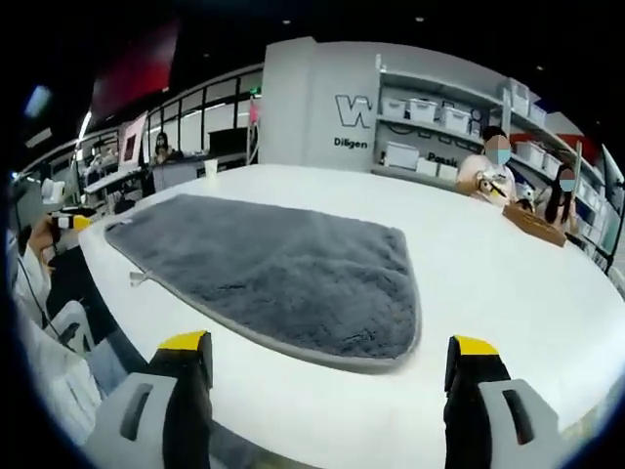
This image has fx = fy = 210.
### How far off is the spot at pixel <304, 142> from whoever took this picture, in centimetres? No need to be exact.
263cm

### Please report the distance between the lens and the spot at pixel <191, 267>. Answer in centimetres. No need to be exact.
26cm

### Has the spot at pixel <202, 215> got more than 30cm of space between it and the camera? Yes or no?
Yes

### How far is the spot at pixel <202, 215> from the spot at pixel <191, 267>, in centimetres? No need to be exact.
22cm

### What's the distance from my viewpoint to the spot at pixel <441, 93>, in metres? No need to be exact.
1.73m

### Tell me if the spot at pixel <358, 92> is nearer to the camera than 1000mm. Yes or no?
No

